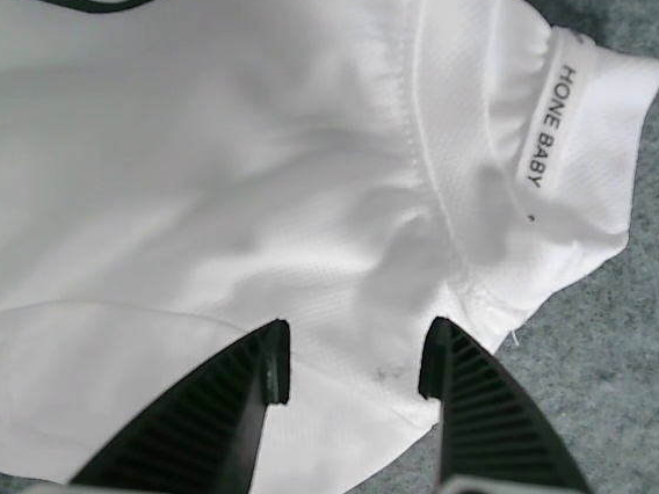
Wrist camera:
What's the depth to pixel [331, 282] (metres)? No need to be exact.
0.16m

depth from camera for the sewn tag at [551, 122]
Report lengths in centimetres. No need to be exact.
15cm

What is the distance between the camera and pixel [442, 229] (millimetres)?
155mm

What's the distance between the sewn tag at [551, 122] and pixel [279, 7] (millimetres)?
81mm

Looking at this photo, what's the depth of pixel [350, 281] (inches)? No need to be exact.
6in

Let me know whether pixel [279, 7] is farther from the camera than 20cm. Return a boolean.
false

